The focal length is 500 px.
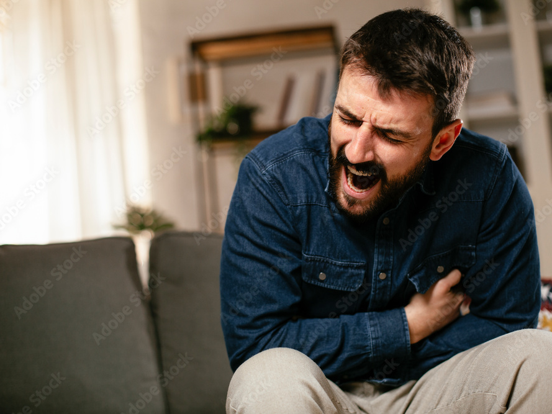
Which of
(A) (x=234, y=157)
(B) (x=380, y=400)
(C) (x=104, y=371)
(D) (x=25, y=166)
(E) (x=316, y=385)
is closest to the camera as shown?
(E) (x=316, y=385)

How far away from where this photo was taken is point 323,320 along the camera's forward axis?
981mm

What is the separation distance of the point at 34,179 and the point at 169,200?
84 centimetres

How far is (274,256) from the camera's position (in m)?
0.99

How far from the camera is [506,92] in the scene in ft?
8.96

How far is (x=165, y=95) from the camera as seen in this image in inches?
133

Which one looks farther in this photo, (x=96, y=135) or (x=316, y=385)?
(x=96, y=135)

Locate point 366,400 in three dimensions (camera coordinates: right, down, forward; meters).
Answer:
(0.19, 0.40, 1.04)

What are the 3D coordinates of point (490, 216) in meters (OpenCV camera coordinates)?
(0.45, 0.02, 1.04)

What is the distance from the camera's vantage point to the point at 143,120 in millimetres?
3368

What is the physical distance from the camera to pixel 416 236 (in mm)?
1057

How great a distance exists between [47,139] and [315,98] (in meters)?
1.59

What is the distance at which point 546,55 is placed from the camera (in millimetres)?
2855

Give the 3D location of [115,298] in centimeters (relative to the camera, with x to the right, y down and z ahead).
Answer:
(-45, 26, 141)

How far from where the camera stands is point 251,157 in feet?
3.47

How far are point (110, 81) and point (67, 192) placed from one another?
785 mm

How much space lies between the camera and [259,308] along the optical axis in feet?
3.13

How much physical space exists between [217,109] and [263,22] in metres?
0.66

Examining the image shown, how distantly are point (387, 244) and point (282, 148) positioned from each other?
30 cm

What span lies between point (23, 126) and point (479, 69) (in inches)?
103

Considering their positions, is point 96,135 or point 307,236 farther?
point 96,135

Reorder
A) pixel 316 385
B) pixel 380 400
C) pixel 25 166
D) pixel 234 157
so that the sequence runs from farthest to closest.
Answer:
pixel 234 157 > pixel 25 166 > pixel 380 400 > pixel 316 385

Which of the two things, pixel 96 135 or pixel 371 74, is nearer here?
pixel 371 74
